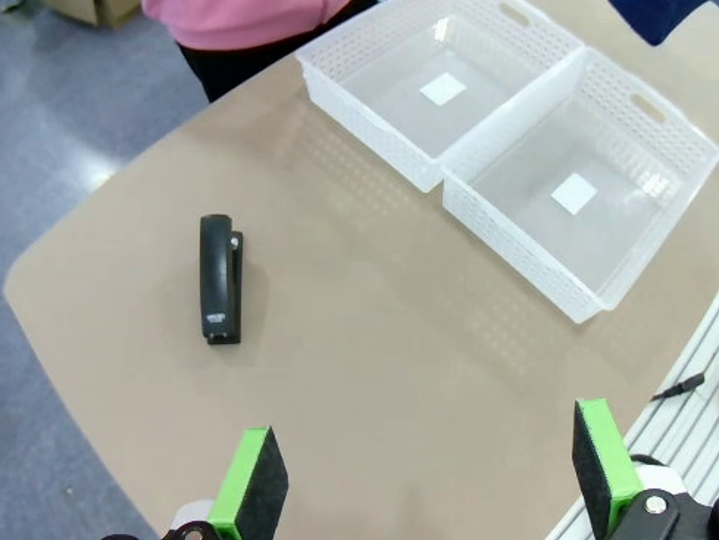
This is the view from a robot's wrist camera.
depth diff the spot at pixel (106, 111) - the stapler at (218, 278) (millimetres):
1339
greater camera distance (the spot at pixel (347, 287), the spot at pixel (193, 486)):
spot at pixel (347, 287)
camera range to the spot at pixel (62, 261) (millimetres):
537
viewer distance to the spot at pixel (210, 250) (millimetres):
483
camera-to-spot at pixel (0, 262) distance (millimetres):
1543
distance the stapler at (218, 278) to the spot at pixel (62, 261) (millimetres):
214
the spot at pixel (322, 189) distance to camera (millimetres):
575
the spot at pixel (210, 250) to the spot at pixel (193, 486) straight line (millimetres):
218
